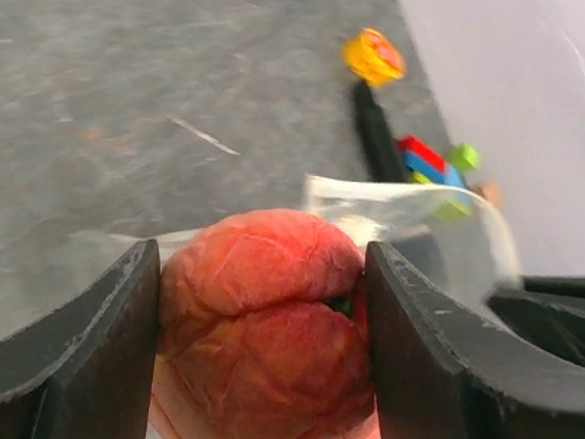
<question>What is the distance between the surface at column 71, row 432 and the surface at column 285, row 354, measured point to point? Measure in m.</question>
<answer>0.056</answer>
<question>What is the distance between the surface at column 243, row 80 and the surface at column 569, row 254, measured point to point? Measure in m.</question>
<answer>0.451</answer>
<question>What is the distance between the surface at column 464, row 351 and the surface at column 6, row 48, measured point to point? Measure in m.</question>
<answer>0.434</answer>
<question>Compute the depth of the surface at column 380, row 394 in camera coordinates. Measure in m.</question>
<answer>0.120</answer>
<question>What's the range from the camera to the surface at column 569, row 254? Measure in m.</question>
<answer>0.755</answer>
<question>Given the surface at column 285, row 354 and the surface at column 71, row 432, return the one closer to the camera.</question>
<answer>surface at column 71, row 432</answer>
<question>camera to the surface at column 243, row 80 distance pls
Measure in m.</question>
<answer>0.574</answer>
